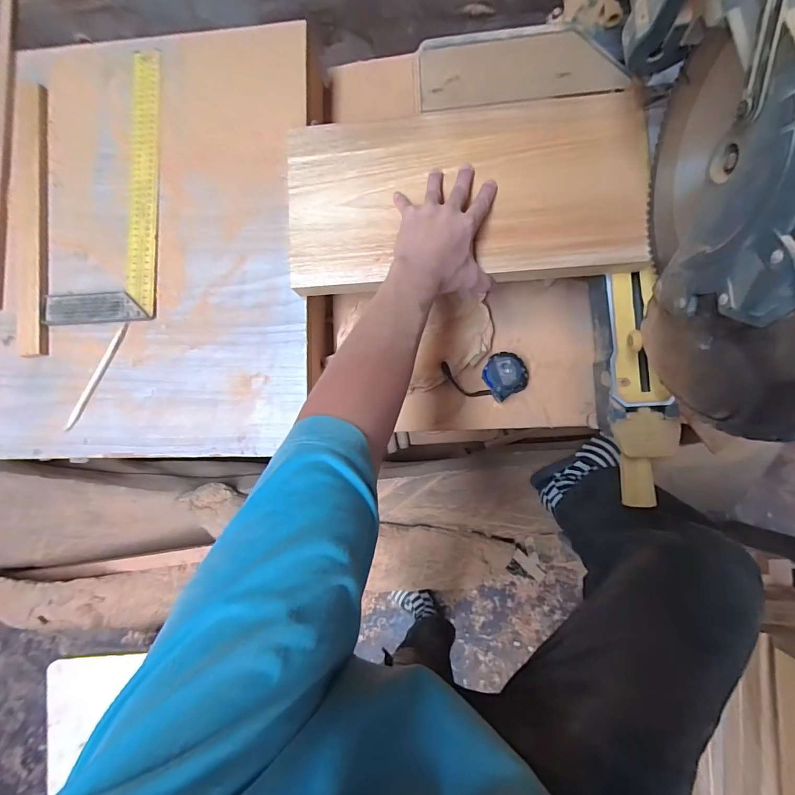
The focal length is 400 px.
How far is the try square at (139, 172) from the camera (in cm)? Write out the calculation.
Edge pixels: (134, 53), (125, 321)
Physical size ≈ 37.5 cm
Size in pixels = sqrt((134 - 125)^2 + (321 - 53)^2) = 268 px
Depth = focal length * physical size / size in pixels = 400 * 37.5 / 268 = 56.0 cm
